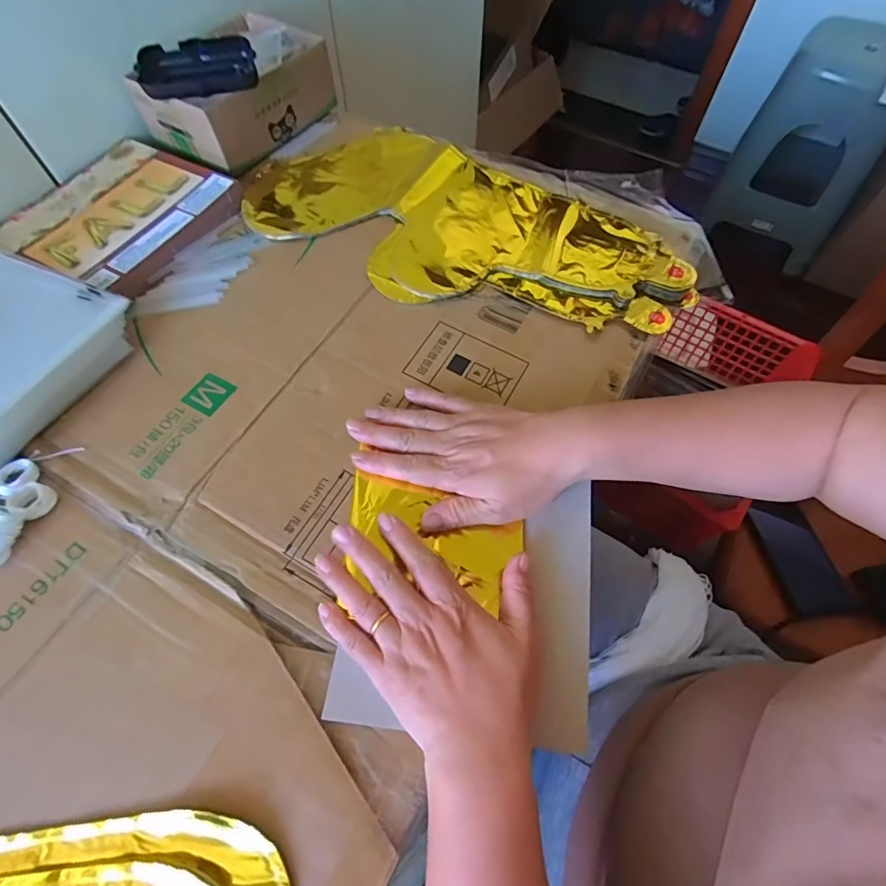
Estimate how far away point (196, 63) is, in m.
0.46
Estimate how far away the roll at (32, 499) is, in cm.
34.2
